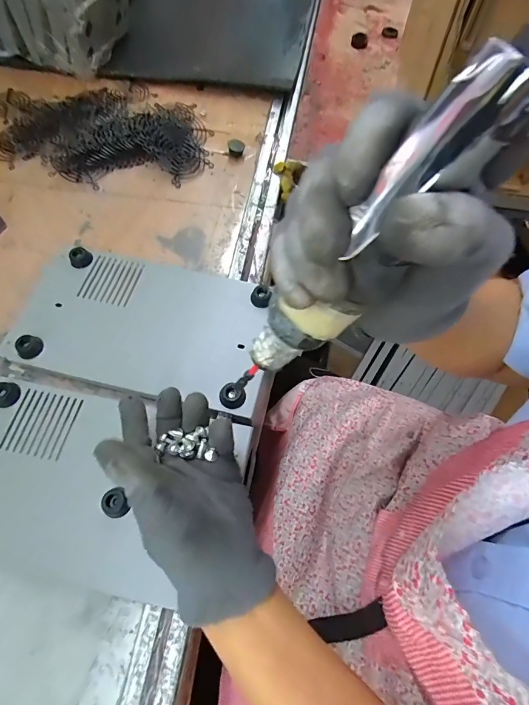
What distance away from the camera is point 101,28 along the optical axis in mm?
585

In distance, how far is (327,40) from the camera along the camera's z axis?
664 mm

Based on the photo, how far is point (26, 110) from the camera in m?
0.557

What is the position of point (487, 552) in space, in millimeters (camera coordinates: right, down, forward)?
(127, 114, 216)

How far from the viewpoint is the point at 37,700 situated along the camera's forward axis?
0.281m

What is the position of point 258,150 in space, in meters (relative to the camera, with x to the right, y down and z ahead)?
(-0.008, -0.292, 0.546)

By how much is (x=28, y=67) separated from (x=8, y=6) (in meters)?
0.076

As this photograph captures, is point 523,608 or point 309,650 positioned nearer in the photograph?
point 523,608

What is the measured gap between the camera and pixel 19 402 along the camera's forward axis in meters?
0.365

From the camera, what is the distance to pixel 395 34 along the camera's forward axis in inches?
27.16

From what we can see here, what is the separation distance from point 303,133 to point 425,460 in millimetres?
495

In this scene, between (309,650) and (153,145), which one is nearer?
(309,650)

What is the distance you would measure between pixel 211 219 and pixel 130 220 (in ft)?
0.338

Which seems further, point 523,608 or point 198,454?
point 198,454

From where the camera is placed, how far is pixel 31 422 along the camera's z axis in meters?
0.357

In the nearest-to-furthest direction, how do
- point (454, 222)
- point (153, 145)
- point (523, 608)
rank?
point (454, 222) → point (523, 608) → point (153, 145)

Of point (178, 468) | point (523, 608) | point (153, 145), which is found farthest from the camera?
point (153, 145)

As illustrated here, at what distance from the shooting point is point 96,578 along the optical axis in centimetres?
31.0

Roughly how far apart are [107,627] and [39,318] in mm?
299

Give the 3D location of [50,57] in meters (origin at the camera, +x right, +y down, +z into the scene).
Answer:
(-0.333, -0.458, 0.588)

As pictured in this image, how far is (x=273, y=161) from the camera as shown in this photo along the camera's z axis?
1.749 feet

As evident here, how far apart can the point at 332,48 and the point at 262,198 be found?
1.258 feet
